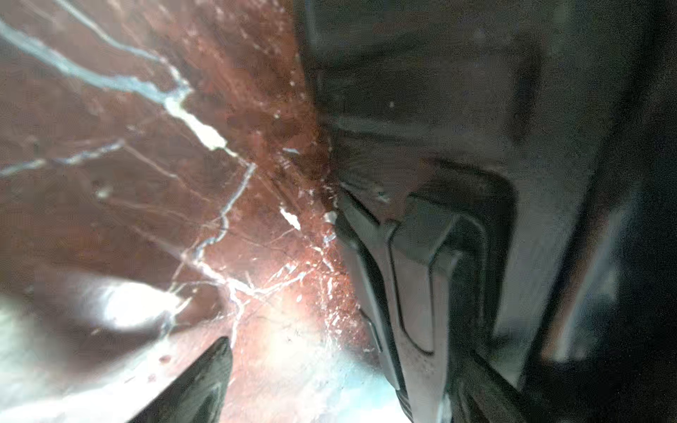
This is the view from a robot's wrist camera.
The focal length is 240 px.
**Question:** Give the depth of the spot at pixel x=326, y=398 relative to the camera. Answer in cm.
**Answer:** 18.9

**Question:** Estimate depth: the spot at pixel x=294, y=226. Answer in cm.
**Answer:** 12.1

**Question:** Say how far the spot at pixel x=326, y=398 is from the spot at pixel x=108, y=339. Answer in cm.
**Answer:** 16.2

**Question:** Camera-to-spot at pixel x=108, y=339 range? Answer in cm.
**Answer:** 8.1

**Question:** what is distance of the spot at pixel x=461, y=375 to the camera
Answer in cm.
**Answer:** 8.0

**Question:** What's the camera depth reading for the spot at pixel x=230, y=174? Answer in cm.
**Answer:** 9.3

